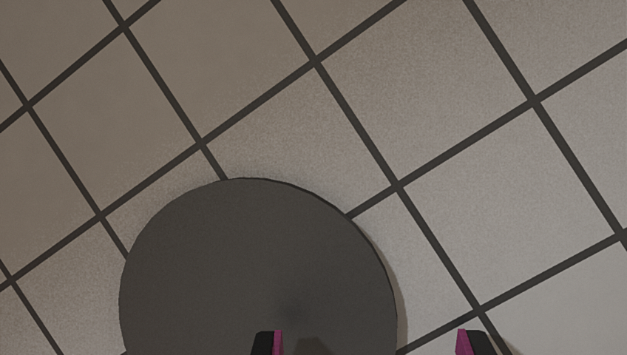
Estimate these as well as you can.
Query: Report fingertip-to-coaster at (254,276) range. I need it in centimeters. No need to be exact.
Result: The coaster is 4 centimeters away.
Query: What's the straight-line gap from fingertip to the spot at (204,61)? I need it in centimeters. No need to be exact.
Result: About 9 centimeters from the spot at (204,61).
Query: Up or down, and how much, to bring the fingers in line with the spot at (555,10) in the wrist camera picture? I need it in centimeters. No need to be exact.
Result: The spot at (555,10) is 8 centimeters up.
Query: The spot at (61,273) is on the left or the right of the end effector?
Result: Going by the photo, left.
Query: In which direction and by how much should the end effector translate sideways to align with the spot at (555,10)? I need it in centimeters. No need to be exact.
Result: Roughly 5 centimeters right.
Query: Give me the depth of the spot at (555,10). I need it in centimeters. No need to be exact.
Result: Roughly 12 centimeters.
